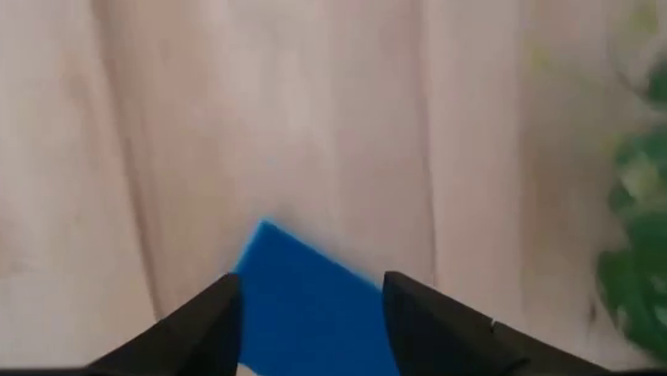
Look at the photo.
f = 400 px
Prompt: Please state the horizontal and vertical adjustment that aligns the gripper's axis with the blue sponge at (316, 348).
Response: The gripper should go 0.7 centimeters to the right and 6.5 centimeters down.

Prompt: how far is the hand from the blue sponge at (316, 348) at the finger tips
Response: I estimate 8.9 centimeters.

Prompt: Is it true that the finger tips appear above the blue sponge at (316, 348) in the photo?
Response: Yes.

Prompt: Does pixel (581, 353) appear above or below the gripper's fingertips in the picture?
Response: Pixel (581, 353) appears below the gripper's fingertips in the picture.

